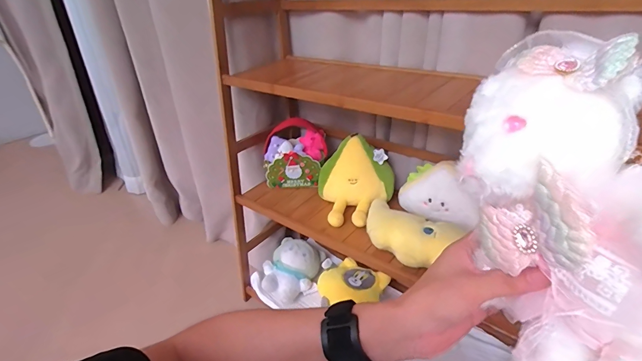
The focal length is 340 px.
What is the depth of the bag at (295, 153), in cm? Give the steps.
Endpoints: (295, 117), (295, 187)
Real size ≈ 20.4 cm
Size in the image = 187 − 117 = 70 px
Depth = focal length × real size / size in the image = 340 × 20.4 / 70 = 99.1 cm
